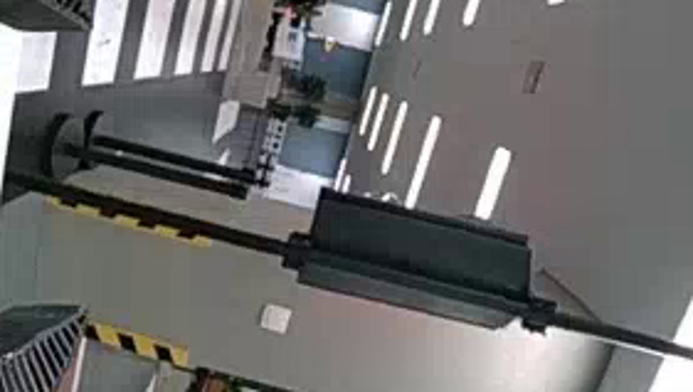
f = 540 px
1. Could you figure out which of the spot at (565, 272) and the spot at (681, 23) is farther away?
spot at (565, 272)
2. For this image, determine the depth of the spot at (541, 343). Give it in metres. Roughly is fine. Digits only.
2.6
3. When you look at this picture and think about how far things are from the camera, which would you say is nearer, the spot at (334, 18) or the spot at (413, 324)?
spot at (413, 324)
4. i need the depth for the spot at (324, 30)
Give it in metres. Roughly is fine. Digits only.
10.2
5. From this vantage point, how far off is the spot at (425, 65)? Give it in metres. Roughly is fine. Digits only.
7.8
